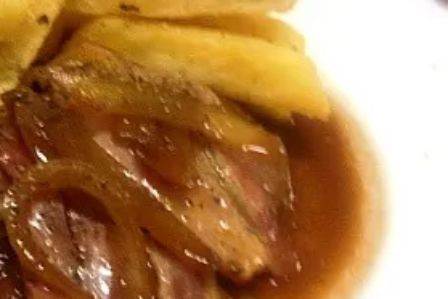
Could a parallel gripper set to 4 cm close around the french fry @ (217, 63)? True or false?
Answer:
True
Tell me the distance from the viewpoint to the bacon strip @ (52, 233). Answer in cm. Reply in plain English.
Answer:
The bacon strip @ (52, 233) has a depth from the camera of 45.4 cm.
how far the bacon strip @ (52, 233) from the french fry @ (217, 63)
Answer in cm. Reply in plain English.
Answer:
Measured point to point, the bacon strip @ (52, 233) and the french fry @ (217, 63) are 8.5 cm apart.
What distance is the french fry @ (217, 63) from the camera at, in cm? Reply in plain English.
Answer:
In this image, the depth of the french fry @ (217, 63) is roughly 49.8 cm.
